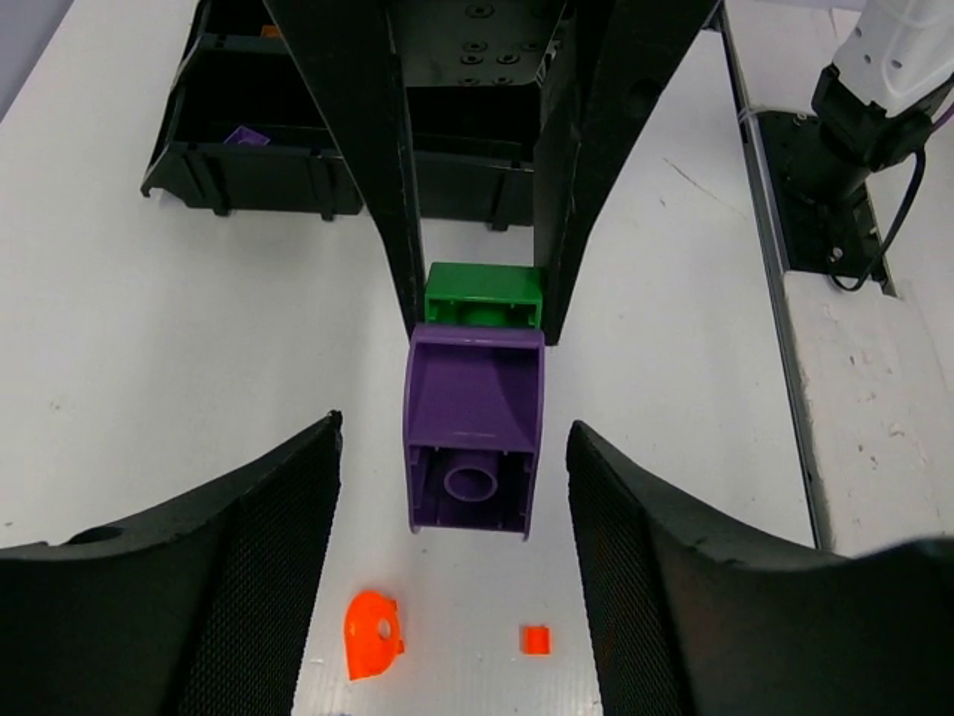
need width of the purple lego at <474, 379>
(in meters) 0.031m.
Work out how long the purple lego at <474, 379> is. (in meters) 0.051m.
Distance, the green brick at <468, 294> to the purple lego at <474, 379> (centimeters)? 2.5cm.
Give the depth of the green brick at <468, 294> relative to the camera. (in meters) 0.151m.
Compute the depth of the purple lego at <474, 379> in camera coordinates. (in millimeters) 138mm.
